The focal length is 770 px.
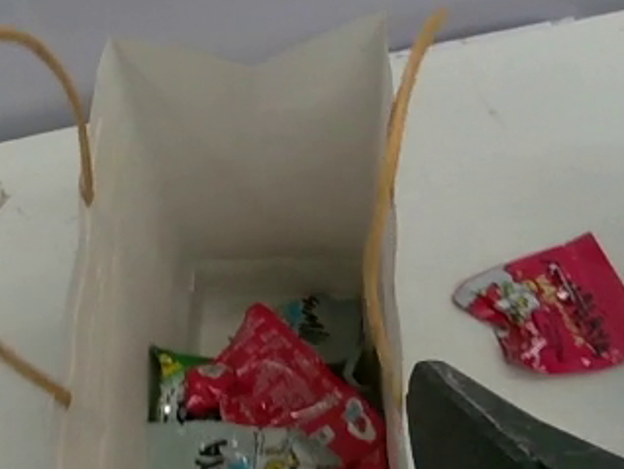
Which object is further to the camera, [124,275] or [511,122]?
[511,122]

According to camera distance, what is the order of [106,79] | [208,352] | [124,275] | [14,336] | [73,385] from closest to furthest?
[73,385], [106,79], [124,275], [208,352], [14,336]

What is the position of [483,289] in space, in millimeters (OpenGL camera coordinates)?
(111, -37, -520)

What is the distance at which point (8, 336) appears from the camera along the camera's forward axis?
1.693 feet

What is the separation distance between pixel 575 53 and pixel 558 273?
186mm

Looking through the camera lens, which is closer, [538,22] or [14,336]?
[14,336]

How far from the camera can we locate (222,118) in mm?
325

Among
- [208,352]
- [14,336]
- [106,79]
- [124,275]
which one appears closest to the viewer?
[106,79]

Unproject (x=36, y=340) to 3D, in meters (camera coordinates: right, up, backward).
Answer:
(-0.192, -0.074, -0.515)

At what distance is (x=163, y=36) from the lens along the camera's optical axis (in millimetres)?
549

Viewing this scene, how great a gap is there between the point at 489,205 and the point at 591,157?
3.24 inches

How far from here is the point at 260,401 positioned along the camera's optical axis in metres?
0.412

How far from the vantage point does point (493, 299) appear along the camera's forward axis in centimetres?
51.5

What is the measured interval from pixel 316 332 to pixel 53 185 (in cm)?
23.5

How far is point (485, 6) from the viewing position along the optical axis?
602 millimetres

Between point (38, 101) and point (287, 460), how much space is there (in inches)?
13.84

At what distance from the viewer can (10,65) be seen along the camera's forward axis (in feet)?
1.766

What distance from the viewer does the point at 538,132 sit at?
585 mm

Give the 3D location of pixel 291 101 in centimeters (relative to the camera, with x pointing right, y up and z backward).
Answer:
(-0.9, 5.3, -31.4)

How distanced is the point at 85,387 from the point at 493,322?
327mm

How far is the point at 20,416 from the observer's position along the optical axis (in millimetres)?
491

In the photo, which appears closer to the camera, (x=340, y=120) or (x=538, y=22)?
(x=340, y=120)

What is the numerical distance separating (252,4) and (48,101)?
173 mm
